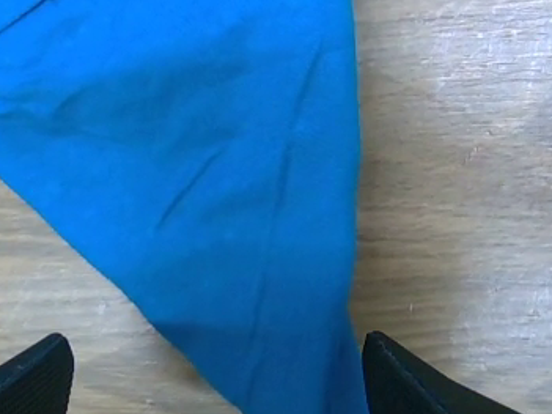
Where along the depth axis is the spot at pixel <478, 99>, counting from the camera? It's roughly 15.1cm from the lens.
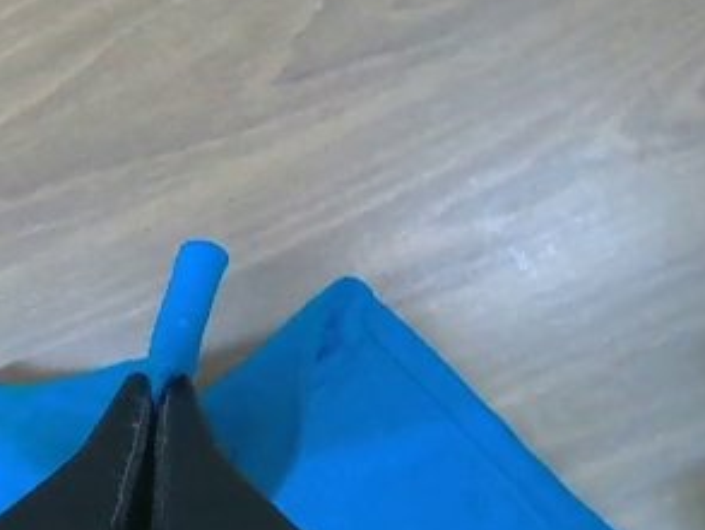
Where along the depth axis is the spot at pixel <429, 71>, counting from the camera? It's roughly 28.4cm from the lens.
